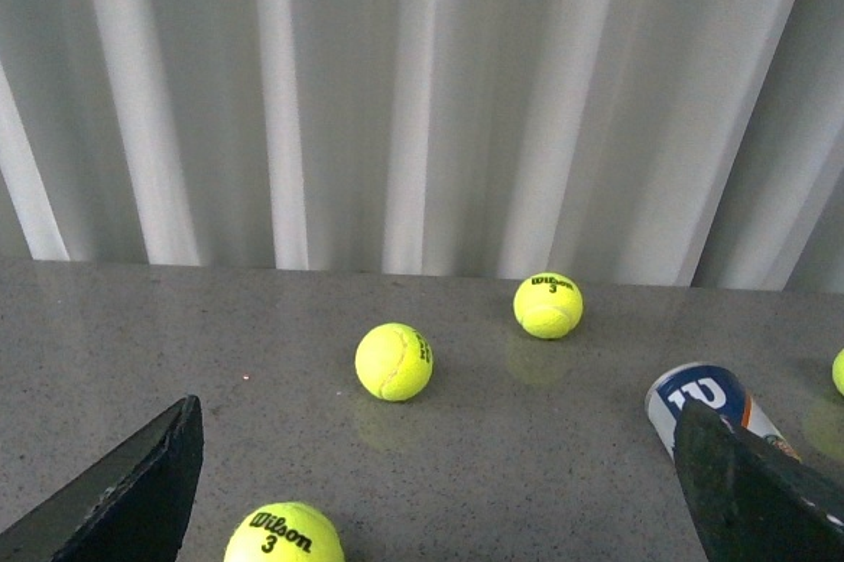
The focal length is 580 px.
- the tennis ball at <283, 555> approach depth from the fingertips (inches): 4.8
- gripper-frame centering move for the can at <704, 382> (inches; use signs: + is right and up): (8.2, -6.7)
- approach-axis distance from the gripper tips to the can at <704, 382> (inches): 9.0
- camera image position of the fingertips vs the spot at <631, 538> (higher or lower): higher
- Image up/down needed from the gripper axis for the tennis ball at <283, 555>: down
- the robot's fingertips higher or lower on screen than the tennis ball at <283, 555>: higher
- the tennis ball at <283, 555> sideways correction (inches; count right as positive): -2.4
